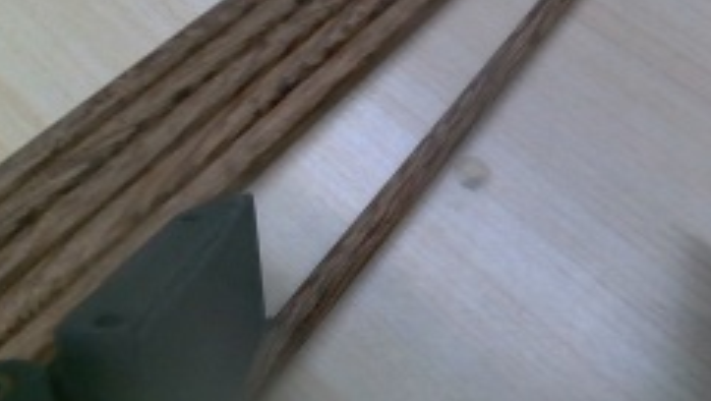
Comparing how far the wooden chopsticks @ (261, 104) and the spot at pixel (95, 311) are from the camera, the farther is the wooden chopsticks @ (261, 104).
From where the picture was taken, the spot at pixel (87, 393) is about 6.5 cm away.
